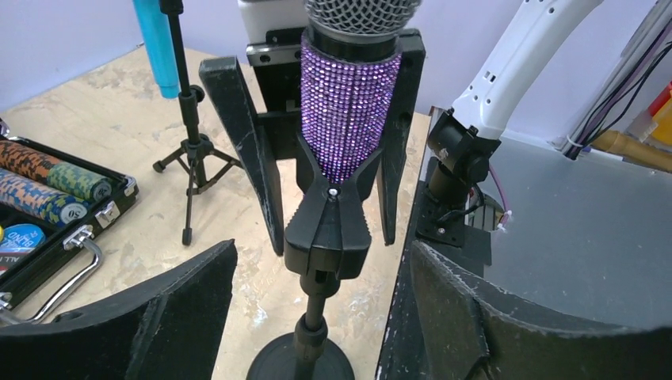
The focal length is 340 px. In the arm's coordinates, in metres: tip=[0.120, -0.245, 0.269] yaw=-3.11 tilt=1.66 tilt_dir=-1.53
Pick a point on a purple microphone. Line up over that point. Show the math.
Purple microphone: at (351, 55)
Going straight down, the gripper lands at: (322, 248)
Gap right in the picture ~ 0.003 m
Gap up in the picture ~ 0.040 m
Picture right, in the arm's axes = (cos(yaw), sin(yaw)) = (cos(-3.11), sin(-3.11)) = (-1.000, -0.032)
Picture up, in the arm's axes = (-sin(yaw), cos(yaw)) = (0.032, -1.000)
Move = gap right * picture right + gap up * picture up = 0.003 * (-1.000, -0.032) + 0.040 * (0.032, -1.000) = (-0.002, -0.040) m
Target = tip + move = (0.120, -0.245) + (-0.002, -0.040) = (0.118, -0.285) m
Distance to move = sqrt((-0.002)**2 + (-0.040)**2) = 0.040 m
Lined up before moving (within 0.02 m)? 0.040 >= 0.02, so no
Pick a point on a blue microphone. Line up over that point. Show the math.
Blue microphone: at (152, 20)
Going straight down, the gripper lands at: (322, 248)
Gap right in the picture ~ -0.205 m
Gap up in the picture ~ 0.324 m
Picture right, in the arm's axes = (cos(yaw), sin(yaw)) = (cos(-3.11), sin(-3.11)) = (-1.000, -0.032)
Picture up, in the arm's axes = (-sin(yaw), cos(yaw)) = (0.032, -1.000)
Move = gap right * picture right + gap up * picture up = -0.205 * (-1.000, -0.032) + 0.324 * (0.032, -1.000) = (0.215, -0.317) m
Target = tip + move = (0.120, -0.245) + (0.215, -0.317) = (0.335, -0.562) m
Distance to move = sqrt(0.215**2 + (-0.317)**2) = 0.383 m
Lined up before moving (within 0.02 m)? 0.383 >= 0.02, so no
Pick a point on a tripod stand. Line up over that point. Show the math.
Tripod stand: at (196, 146)
Going straight down, the gripper lands at: (322, 248)
Gap right in the picture ~ -0.158 m
Gap up in the picture ~ 0.267 m
Picture right, in the arm's axes = (cos(yaw), sin(yaw)) = (cos(-3.11), sin(-3.11)) = (-1.000, -0.032)
Picture up, in the arm's axes = (-sin(yaw), cos(yaw)) = (0.032, -1.000)
Move = gap right * picture right + gap up * picture up = -0.158 * (-1.000, -0.032) + 0.267 * (0.032, -1.000) = (0.167, -0.262) m
Target = tip + move = (0.120, -0.245) + (0.167, -0.262) = (0.287, -0.507) m
Distance to move = sqrt(0.167**2 + (-0.262)**2) = 0.311 m
Lined up before moving (within 0.02 m)? 0.311 >= 0.02, so no
